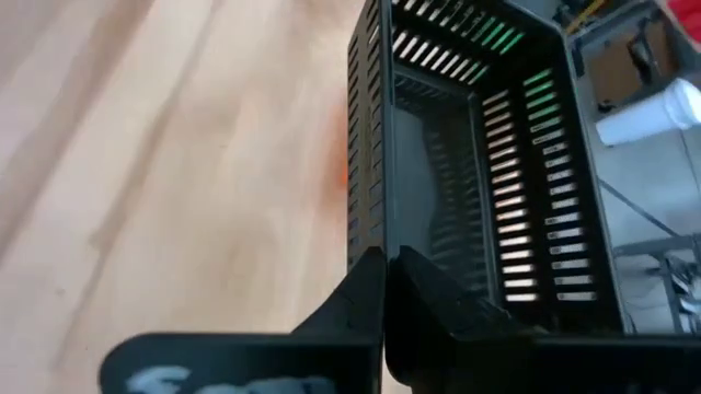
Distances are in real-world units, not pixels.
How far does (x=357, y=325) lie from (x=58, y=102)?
0.28 meters

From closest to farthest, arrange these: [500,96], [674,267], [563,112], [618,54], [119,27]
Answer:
1. [563,112]
2. [500,96]
3. [119,27]
4. [674,267]
5. [618,54]

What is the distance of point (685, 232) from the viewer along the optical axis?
320.5 cm

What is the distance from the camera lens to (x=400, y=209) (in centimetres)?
17.0

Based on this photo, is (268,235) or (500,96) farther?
(268,235)

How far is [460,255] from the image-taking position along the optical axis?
0.18 metres

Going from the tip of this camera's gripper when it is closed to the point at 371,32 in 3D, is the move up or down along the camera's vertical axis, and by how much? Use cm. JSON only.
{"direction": "up", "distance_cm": 8.5}

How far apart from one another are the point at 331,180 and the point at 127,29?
0.674ft

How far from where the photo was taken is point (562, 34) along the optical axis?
17.4 centimetres

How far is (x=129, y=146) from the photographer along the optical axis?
0.25m

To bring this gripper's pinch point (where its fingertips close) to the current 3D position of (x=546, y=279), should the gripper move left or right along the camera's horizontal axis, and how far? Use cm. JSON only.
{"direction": "right", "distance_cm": 8.1}

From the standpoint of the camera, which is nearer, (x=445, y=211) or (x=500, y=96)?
(x=445, y=211)

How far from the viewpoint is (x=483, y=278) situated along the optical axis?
0.18 metres

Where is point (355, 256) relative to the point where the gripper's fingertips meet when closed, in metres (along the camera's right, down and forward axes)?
(-0.009, 0.002, 0.018)

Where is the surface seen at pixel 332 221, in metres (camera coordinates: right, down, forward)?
(-0.018, 0.020, 0.327)

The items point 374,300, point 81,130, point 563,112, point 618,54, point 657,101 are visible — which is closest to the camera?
point 374,300

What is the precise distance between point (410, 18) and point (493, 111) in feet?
0.25

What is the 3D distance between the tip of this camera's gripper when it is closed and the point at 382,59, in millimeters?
71

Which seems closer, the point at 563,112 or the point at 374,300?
the point at 374,300

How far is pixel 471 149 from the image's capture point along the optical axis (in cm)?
20.2

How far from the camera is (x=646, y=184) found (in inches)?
120.99

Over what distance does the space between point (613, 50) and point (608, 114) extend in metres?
0.60

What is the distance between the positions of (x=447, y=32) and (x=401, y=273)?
138mm

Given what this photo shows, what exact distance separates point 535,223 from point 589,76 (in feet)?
12.30

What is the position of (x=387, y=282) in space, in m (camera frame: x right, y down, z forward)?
(0.009, 0.021, 0.091)

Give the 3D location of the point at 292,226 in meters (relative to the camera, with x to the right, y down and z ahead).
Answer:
(-0.050, 0.022, 0.305)

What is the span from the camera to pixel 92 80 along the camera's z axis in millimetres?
254
